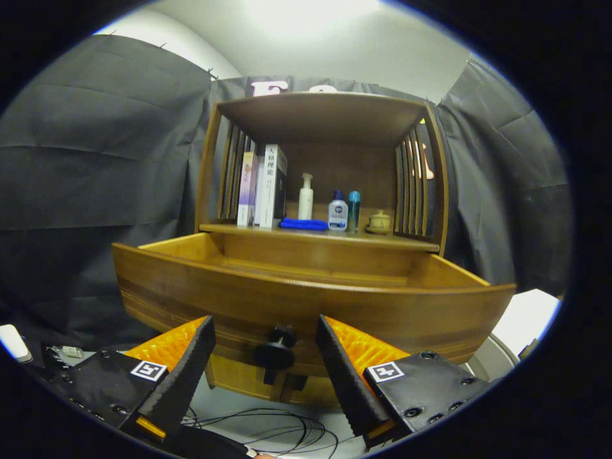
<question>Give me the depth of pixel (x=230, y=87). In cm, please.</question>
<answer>124.5 centimeters.</answer>
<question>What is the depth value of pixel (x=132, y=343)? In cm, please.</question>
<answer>60.6 centimeters.</answer>
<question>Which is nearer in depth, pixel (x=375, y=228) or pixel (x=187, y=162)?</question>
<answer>Pixel (x=375, y=228).</answer>
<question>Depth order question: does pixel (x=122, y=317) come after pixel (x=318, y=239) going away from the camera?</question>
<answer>Yes.</answer>
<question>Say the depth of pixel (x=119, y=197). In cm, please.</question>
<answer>62.9 centimeters.</answer>
